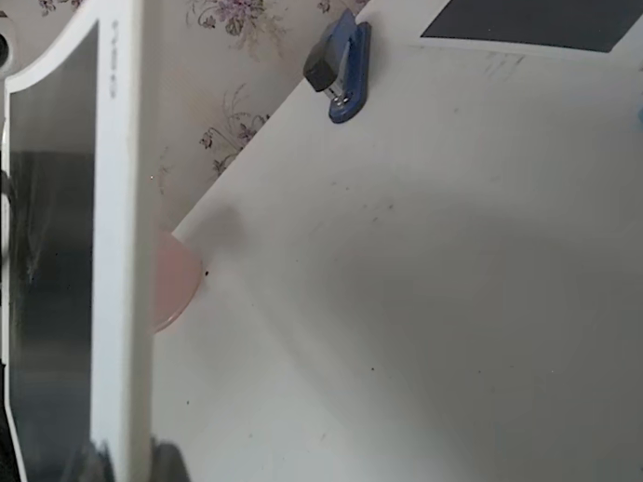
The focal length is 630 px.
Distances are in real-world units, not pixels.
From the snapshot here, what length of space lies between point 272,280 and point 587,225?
0.242m

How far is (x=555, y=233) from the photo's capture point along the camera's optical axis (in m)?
0.412

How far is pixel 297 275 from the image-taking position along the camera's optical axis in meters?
0.539

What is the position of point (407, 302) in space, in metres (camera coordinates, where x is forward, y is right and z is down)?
(0.450, 0.048, 0.033)

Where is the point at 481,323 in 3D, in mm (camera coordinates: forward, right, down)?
(406, 80, 38)

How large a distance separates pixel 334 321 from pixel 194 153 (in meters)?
0.404

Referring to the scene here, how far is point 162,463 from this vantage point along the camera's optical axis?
8.6 centimetres

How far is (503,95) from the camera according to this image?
51.2cm

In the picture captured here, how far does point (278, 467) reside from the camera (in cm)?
43.4

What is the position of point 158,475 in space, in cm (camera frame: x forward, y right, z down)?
(8.4, -2.1, 2.8)

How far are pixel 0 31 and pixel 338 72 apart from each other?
0.374m

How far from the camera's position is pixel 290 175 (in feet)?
2.121

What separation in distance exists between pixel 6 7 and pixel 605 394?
65.3 cm

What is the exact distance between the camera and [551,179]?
43.8 cm

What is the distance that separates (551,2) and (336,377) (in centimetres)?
31.9

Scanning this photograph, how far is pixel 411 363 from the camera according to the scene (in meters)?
0.418

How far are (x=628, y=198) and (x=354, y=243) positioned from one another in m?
0.180

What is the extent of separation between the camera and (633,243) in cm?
38.0
